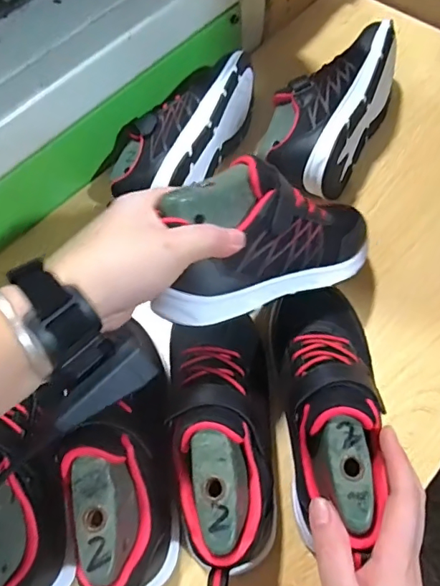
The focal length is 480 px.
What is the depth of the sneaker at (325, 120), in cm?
53.8
